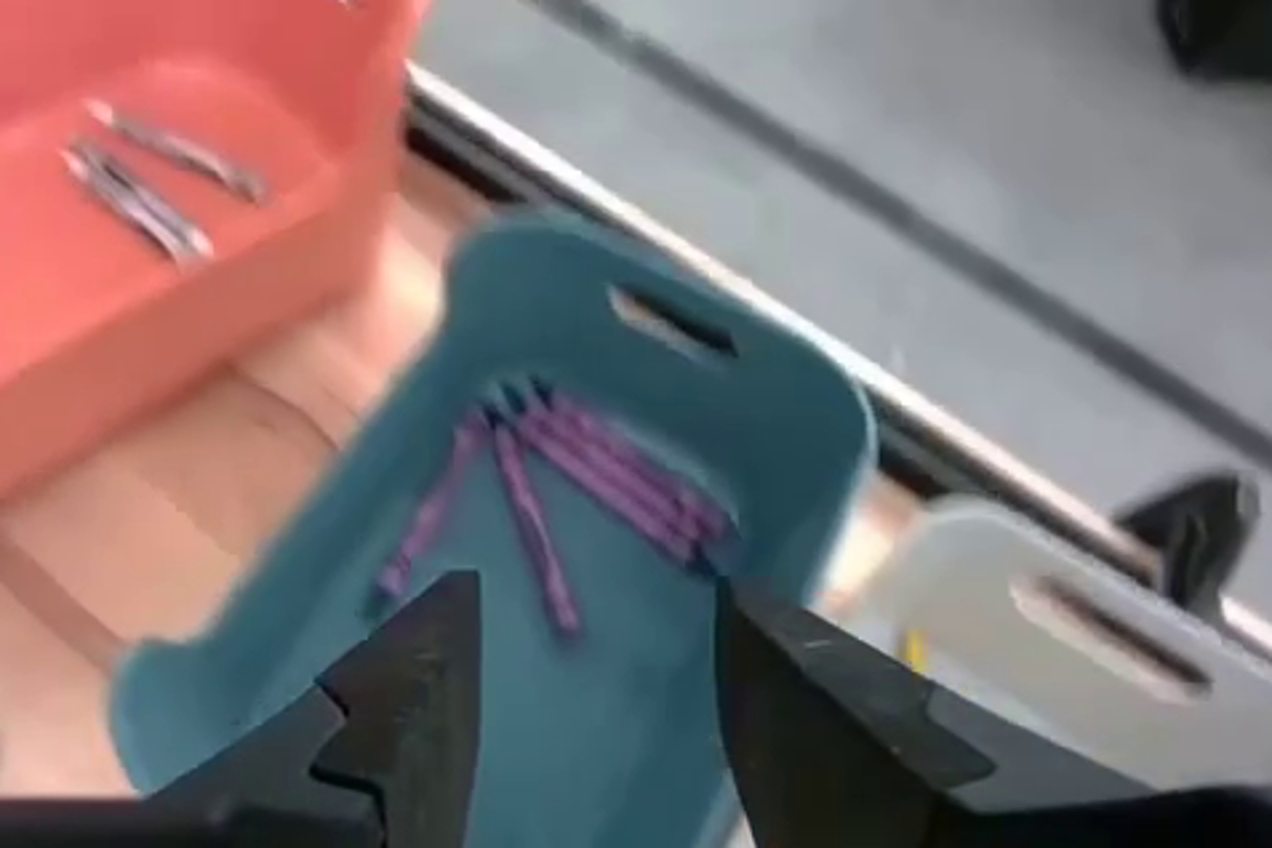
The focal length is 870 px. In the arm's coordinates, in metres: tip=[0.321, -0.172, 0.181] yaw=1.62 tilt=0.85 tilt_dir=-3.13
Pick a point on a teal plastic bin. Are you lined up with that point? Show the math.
Teal plastic bin: pixel (601, 822)
Going straight down, the gripper lands at: (545, 809)
Gap right in the image ≈ 0.017 m
Gap up in the image ≈ -0.004 m
Image right, in the arm's axes = (cos(yaw), sin(yaw)) = (cos(1.62), sin(1.62)) = (-0.049, 0.999)
Image up, in the arm's axes = (-sin(yaw), cos(yaw)) = (-0.999, -0.049)
Move = gap right × image right + gap up × image up = 0.017 × (-0.049, 0.999) + (-0.004) × (-0.999, -0.049) = (0.003, 0.017) m
New position = tip + move = (0.321, -0.172) + (0.003, 0.017) = (0.324, -0.155) m
Distance to move = √(0.003² + 0.017²) = 0.017 m
Lined up (within 0.02 m)? 0.017 < 0.02, so yes
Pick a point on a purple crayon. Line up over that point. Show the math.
Purple crayon: pixel (470, 430)
Going straight down, the gripper lands at: (545, 809)
Gap right in the image ≈ -0.028 m
Gap up in the image ≈ 0.131 m
Image right, in the arm's axes = (cos(yaw), sin(yaw)) = (cos(1.62), sin(1.62)) = (-0.049, 0.999)
Image up, in the arm's axes = (-sin(yaw), cos(yaw)) = (-0.999, -0.049)
Move = gap right × image right + gap up × image up = -0.028 × (-0.049, 0.999) + 0.131 × (-0.999, -0.049) = (-0.129, -0.034) m
New position = tip + move = (0.321, -0.172) + (-0.129, -0.034) = (0.192, -0.206) m
Distance to move = √((-0.129)² + (-0.034)²) = 0.133 m
Lined up before the move (within 0.02 m)? 0.133 ≥ 0.02, so no
